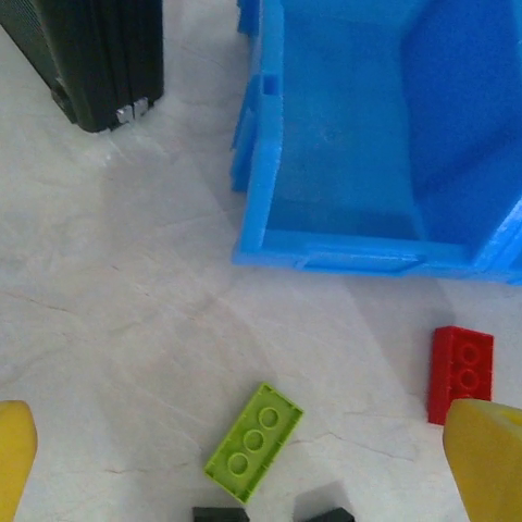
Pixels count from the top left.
gripper opening for the green lego at [261, 430]: 0.030 metres
the green lego at [261, 430] real-world length: 0.063 metres
the blue bin at [405, 141] camera distance: 0.333 metres
